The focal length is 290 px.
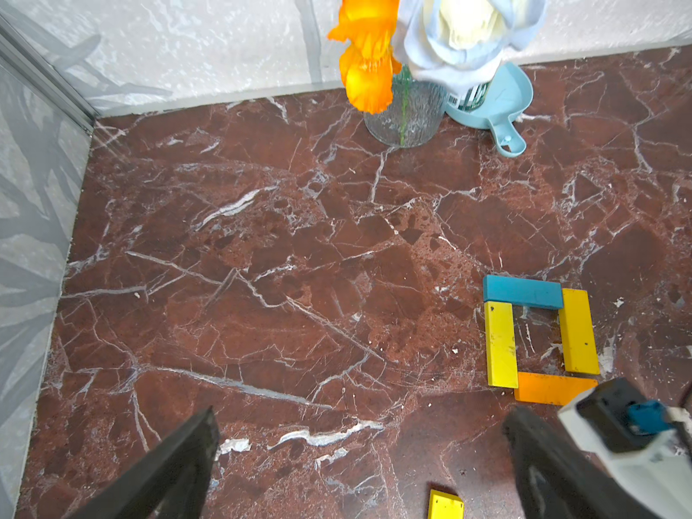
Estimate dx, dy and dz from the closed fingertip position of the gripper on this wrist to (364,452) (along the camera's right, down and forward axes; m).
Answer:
(0.015, 0.143, 0.216)

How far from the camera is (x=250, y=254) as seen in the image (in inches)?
15.54

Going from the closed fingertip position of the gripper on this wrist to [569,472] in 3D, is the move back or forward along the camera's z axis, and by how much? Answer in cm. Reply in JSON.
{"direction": "back", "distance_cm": 3.2}

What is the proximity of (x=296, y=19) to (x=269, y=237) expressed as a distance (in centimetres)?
30.6

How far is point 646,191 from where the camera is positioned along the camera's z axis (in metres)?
0.396

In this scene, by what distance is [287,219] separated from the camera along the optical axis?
410mm

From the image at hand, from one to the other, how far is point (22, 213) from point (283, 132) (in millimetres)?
363

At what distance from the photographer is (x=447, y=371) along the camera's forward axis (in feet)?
1.092

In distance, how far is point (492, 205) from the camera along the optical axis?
0.401 meters

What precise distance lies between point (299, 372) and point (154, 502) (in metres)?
0.280

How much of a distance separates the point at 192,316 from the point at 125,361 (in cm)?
8.5

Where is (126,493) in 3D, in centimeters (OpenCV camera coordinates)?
(-4.7, 4.7, 6.5)

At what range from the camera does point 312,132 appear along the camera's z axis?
0.459m

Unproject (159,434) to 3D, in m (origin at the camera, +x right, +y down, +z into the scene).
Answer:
(-0.203, 0.179, 0.330)

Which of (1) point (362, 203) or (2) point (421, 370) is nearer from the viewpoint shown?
(2) point (421, 370)

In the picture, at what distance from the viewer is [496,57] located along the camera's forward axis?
154 millimetres

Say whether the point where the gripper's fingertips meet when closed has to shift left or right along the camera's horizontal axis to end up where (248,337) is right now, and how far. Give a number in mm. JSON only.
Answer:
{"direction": "left", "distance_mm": 122}

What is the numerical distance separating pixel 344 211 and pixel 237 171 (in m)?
0.172

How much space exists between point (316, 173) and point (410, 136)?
5.78 inches

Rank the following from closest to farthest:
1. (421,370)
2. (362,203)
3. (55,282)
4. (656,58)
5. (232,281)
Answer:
(421,370), (232,281), (362,203), (55,282), (656,58)

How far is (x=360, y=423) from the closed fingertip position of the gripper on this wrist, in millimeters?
255

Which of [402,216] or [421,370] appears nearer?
[421,370]

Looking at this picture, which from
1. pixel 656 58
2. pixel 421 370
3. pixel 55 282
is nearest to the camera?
pixel 421 370

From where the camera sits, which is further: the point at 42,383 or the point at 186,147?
the point at 186,147

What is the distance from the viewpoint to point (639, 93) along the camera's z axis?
454 millimetres

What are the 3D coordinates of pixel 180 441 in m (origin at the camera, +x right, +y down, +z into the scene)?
(-0.045, 0.046, 0.081)

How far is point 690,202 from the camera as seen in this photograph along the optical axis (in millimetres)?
387
